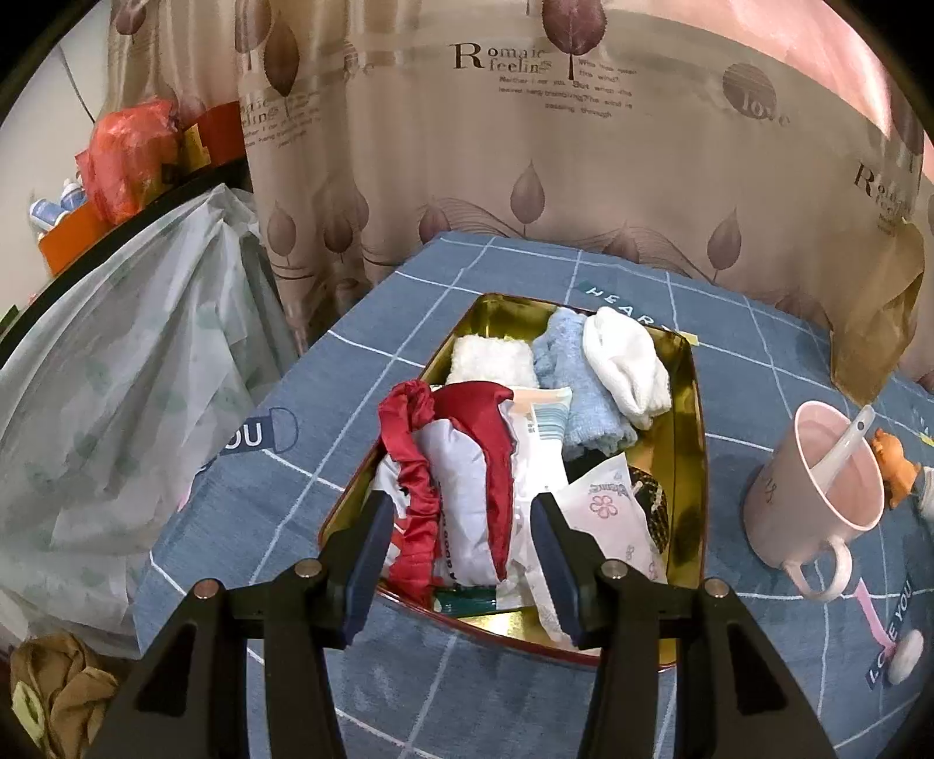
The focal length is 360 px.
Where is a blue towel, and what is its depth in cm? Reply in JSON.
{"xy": [574, 385], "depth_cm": 21.3}
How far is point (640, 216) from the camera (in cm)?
38.1
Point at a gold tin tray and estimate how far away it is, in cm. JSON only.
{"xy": [688, 467], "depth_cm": 18.4}
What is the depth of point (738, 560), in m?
0.160
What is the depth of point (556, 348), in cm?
23.4
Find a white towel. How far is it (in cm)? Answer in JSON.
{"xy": [494, 358], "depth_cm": 23.4}
